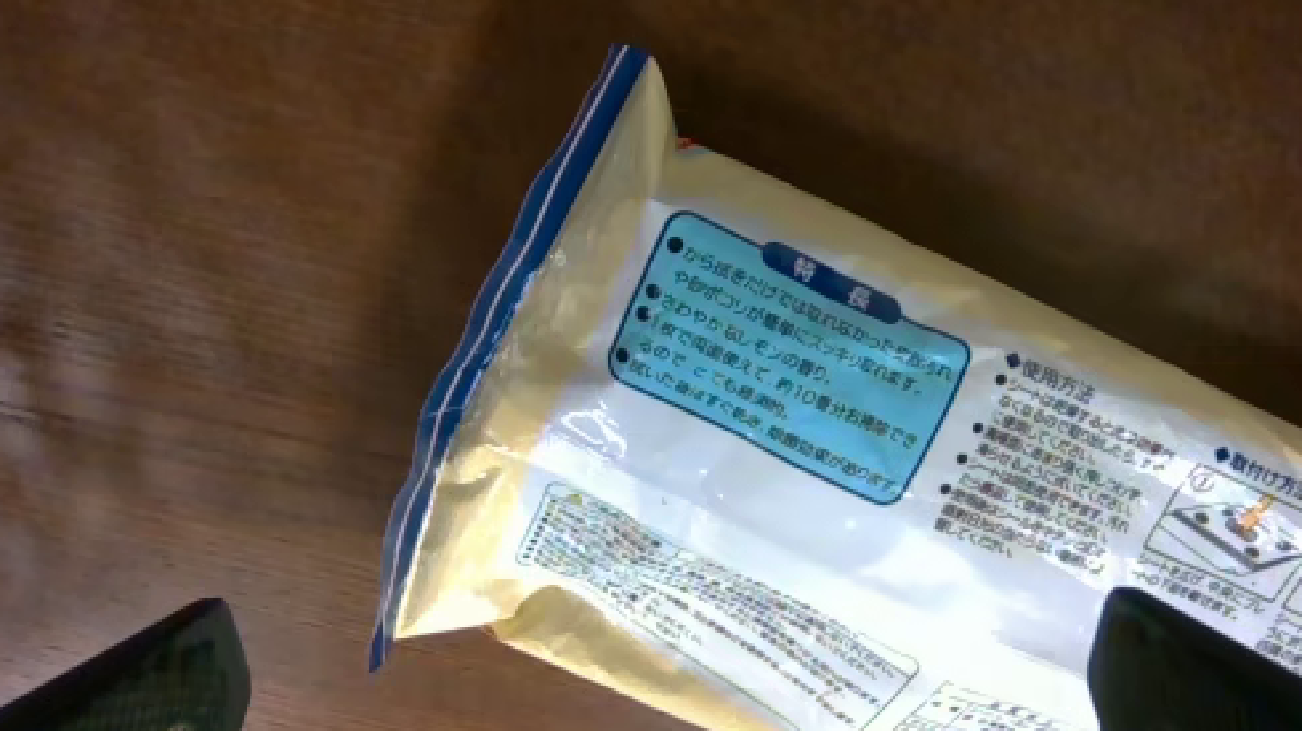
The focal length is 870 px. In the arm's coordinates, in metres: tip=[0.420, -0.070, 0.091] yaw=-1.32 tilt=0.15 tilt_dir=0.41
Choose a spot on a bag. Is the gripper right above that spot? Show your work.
Bag: at (798, 479)
Where the gripper would land: (678, 411)
Error right in the picture ≈ 0.022 m
Error up in the picture ≈ -0.013 m
Picture right, in the arm's axes = (cos(yaw), sin(yaw)) = (cos(-1.32), sin(-1.32)) = (0.248, -0.969)
Picture up, in the arm's axes = (-sin(yaw), cos(yaw)) = (0.969, 0.248)
Move = error right × picture right + error up × picture up = 0.022 × (0.248, -0.969) + (-0.013) × (0.969, 0.248) = (-0.007, -0.025) m
New position = tip + move = (0.420, -0.070) + (-0.007, -0.025) = (0.413, -0.095) m
Length of the move = √((-0.007)² + (-0.025)²) = 0.026 m
Lined up (within 0.02 m)? 0.026 ≥ 0.02, so no
